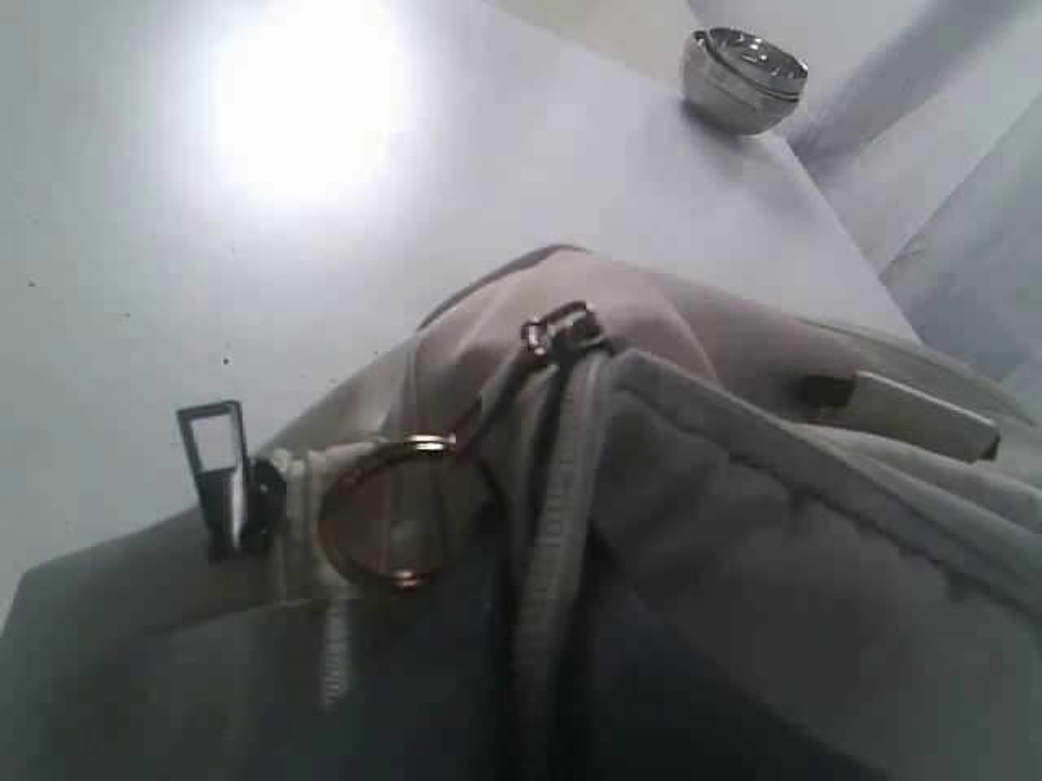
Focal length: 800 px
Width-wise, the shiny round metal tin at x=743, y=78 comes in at 5.8 in.
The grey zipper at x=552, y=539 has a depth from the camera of 4.0 in.
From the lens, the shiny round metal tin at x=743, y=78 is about 37.0 in away.
